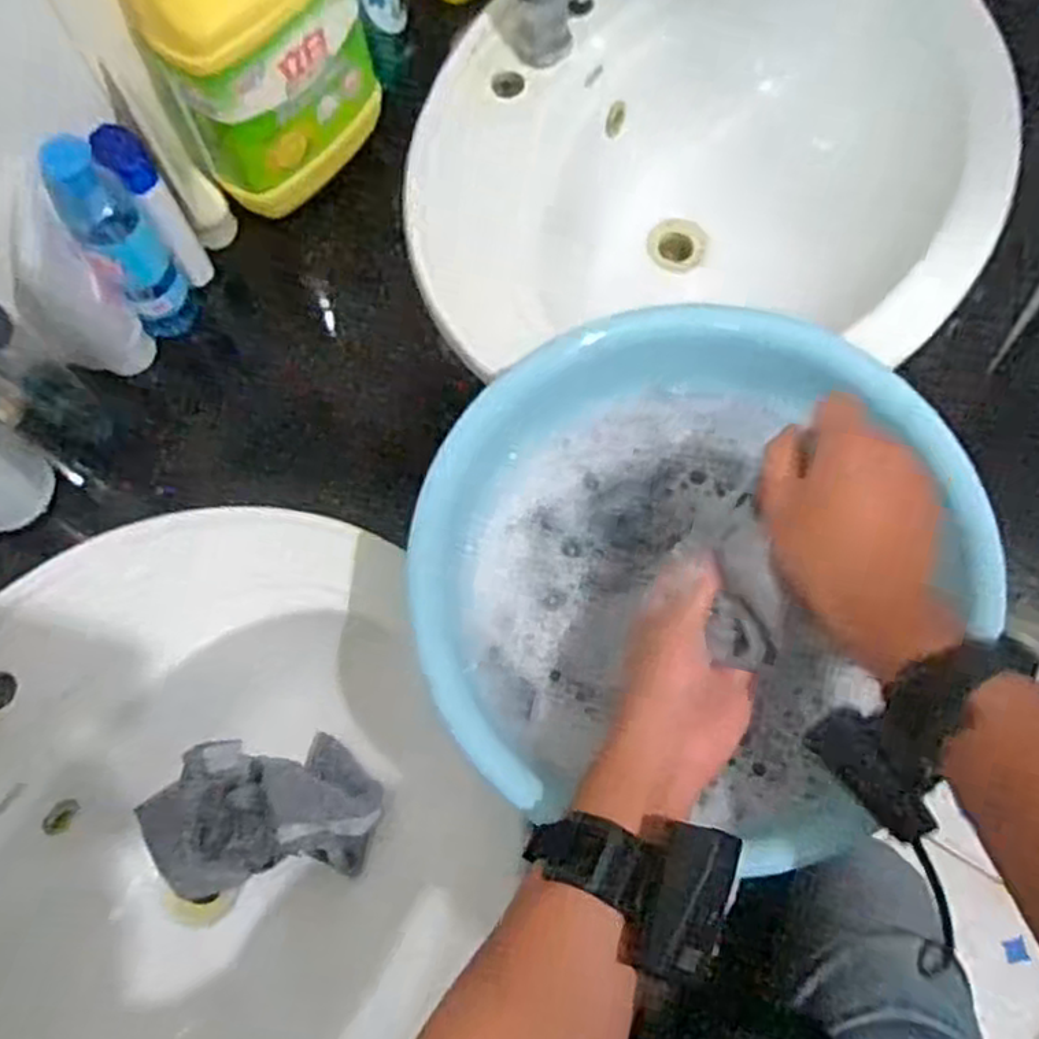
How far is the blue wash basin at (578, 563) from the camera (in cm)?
59.2
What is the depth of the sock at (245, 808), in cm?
70.5
